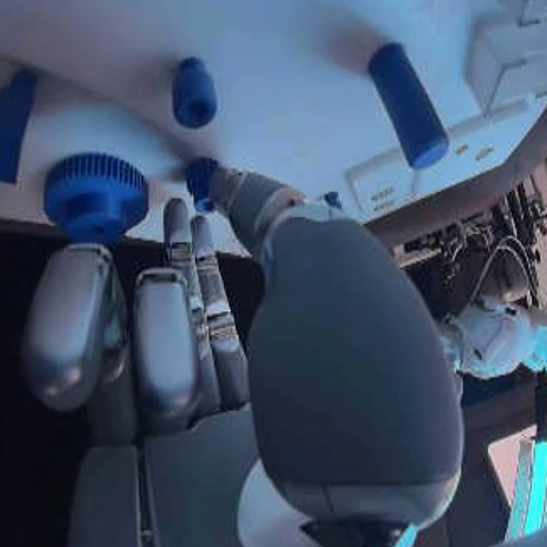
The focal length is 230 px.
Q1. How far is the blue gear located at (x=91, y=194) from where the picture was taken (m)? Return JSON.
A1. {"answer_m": 0.094}

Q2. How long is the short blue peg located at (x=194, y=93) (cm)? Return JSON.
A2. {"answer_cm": 1.9}

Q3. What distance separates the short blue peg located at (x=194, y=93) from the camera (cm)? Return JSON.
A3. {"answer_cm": 5.4}

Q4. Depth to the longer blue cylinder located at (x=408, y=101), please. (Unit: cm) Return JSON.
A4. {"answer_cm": 6.0}

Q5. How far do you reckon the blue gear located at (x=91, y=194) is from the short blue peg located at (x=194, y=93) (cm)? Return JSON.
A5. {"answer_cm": 7.8}

